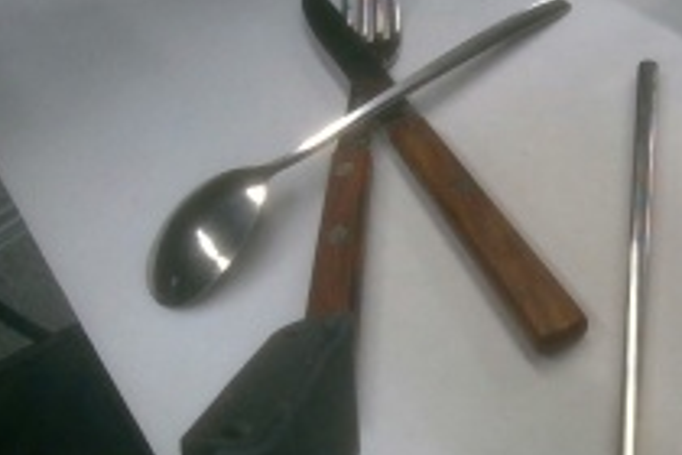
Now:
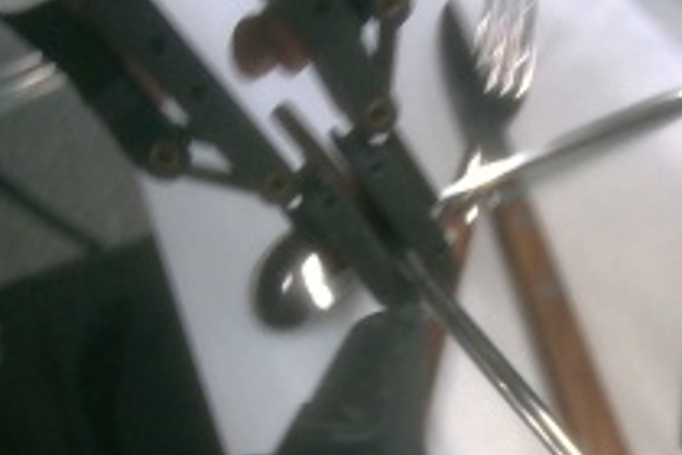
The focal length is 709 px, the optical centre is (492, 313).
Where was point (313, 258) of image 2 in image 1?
[211, 222]
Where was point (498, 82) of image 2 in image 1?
[370, 33]
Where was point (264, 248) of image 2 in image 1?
[160, 226]
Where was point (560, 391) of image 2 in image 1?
[488, 268]
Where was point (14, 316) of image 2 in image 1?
out of view
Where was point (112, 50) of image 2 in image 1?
moved
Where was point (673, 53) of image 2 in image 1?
out of view
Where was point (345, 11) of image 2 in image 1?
out of view
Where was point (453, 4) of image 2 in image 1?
out of view
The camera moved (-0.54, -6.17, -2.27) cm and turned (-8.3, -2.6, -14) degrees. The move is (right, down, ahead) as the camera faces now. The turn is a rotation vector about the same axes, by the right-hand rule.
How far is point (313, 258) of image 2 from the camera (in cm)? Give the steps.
In image 1: (211, 222)
Lens distortion: small
Without the rotation = (211, 222) rotated by (8.3, 2.6, 14) degrees = (281, 55)
Parallax in y = 55 - 258 = -203 px
Pixels from centre = 55 - 313 = -258 px
Depth = (focal length · move down - pixels from centre · move ahead) / parallax = (709 · (-6.17) - (-258) · (-2.27)) / (-203) = (-4374.53 - 585.66) / (-203) = -4960.19 / (-203) = 24.4 cm
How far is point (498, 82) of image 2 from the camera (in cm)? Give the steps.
In image 1: (370, 33)
Lens distortion: small
Without the rotation = (370, 33) rotated by (8.3, 2.6, 14) degrees = (484, -111)
Parallax in y = -111 - 82 = -193 px
Pixels from centre = -111 - 313 = -424 px
Depth = (focal length · move down - pixels from centre · move ahead) / parallax = (709 · (-6.17) - (-424) · (-2.27)) / (-193) = (-4374.53 - 962.48) / (-193) = -5337.01 / (-193) = 27.7 cm
